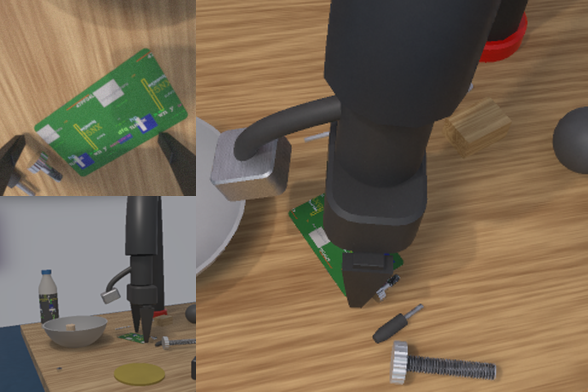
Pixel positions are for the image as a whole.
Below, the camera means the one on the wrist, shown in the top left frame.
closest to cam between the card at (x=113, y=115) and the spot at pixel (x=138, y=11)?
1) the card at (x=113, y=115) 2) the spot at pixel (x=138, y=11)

2

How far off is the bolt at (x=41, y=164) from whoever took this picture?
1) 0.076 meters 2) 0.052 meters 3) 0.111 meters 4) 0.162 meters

3

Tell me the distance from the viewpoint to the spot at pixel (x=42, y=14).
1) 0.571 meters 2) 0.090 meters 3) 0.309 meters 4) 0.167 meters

2

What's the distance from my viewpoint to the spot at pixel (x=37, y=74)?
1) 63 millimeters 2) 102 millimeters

2

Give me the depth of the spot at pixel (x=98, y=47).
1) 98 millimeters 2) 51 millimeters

1

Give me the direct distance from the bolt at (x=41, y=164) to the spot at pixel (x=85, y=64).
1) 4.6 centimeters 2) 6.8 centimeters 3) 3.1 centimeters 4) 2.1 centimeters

2

